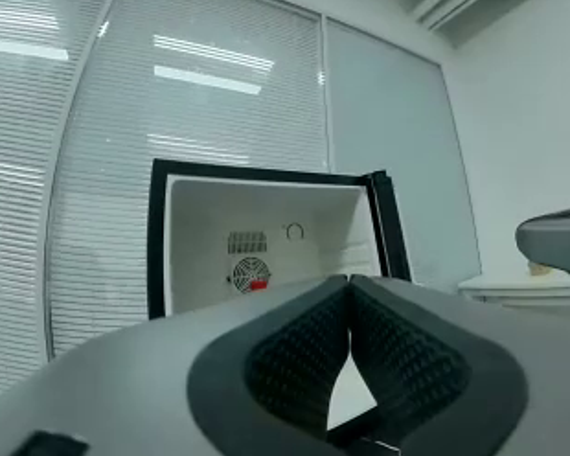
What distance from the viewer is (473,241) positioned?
1.574 metres

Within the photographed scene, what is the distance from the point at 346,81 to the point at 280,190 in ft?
3.658

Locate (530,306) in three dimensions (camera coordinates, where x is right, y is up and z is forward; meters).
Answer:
(1.180, -0.492, 1.115)

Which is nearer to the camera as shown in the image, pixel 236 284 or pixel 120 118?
pixel 236 284

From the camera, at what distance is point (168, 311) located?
1.221 feet

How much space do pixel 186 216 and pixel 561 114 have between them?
1.997m

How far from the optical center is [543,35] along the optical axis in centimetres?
101.1

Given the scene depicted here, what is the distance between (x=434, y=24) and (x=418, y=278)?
1890mm

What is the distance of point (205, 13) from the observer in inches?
40.74

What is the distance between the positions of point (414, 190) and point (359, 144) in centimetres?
42.4

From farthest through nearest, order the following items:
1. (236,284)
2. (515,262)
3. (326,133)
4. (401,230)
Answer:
1. (515,262)
2. (326,133)
3. (236,284)
4. (401,230)

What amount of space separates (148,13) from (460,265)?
83.12 inches

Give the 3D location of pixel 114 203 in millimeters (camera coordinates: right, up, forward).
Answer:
(-585, 56, 930)

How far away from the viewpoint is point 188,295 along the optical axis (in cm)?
58.9

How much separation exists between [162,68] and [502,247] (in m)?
2.133

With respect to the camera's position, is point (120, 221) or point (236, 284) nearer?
point (236, 284)

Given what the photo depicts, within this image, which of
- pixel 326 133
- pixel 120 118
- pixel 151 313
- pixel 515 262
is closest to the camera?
pixel 151 313

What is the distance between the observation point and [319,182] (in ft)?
1.664

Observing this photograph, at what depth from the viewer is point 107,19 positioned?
0.884 m

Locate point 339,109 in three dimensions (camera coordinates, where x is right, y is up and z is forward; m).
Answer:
(0.259, 0.581, 1.265)

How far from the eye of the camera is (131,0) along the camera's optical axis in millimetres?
914

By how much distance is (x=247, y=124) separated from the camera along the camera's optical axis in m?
1.103

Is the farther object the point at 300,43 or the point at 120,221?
the point at 300,43
